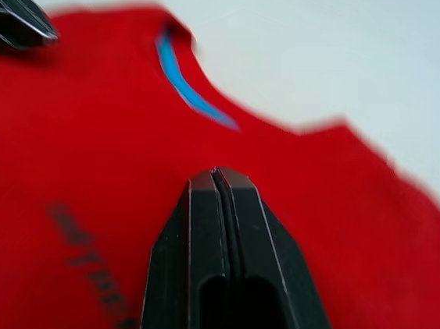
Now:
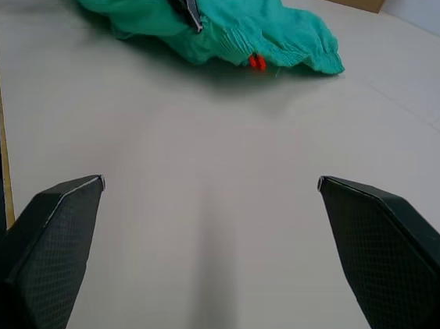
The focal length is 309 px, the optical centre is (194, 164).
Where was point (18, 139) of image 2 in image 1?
out of view
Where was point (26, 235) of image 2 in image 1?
on the gripper
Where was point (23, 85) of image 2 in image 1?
out of view
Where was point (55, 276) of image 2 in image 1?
on the gripper
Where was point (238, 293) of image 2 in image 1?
out of view
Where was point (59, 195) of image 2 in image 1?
on the gripper
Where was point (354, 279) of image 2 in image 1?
on the gripper
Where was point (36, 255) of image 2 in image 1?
on the gripper
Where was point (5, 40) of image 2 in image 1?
out of view
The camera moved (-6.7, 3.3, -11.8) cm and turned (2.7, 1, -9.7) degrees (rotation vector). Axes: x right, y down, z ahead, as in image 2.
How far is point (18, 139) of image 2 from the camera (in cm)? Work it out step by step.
Same point in image 1: out of view, so can't triangulate
Estimated depth ≈ 20.3 cm
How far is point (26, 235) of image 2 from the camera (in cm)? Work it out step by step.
Same point in image 1: it moves with the camera, so can't triangulate
Estimated depth ≈ 6.1 cm
